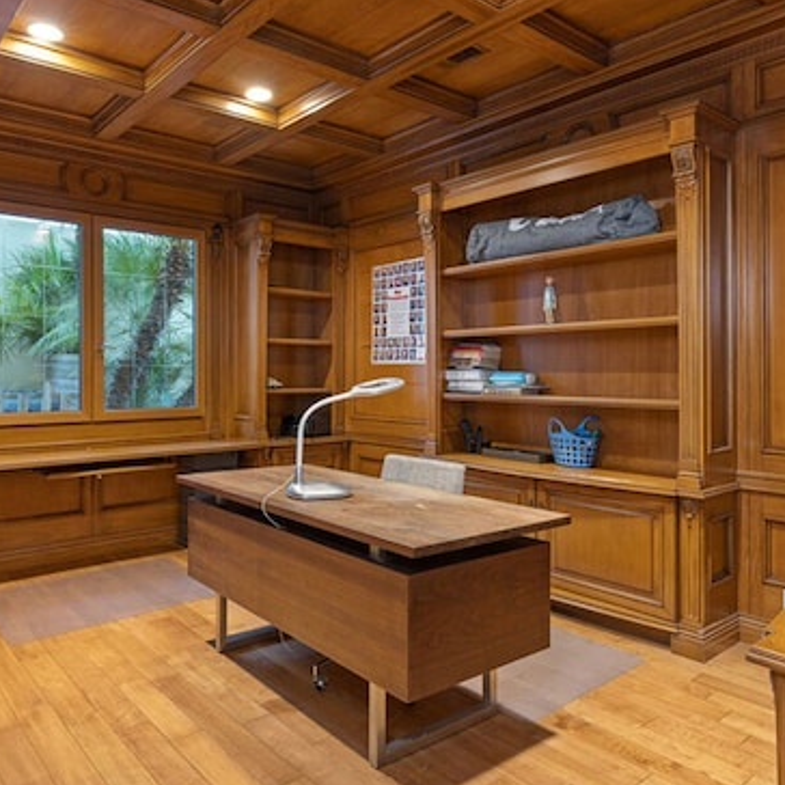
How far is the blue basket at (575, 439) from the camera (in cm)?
367.2
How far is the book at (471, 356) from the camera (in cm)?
423.4
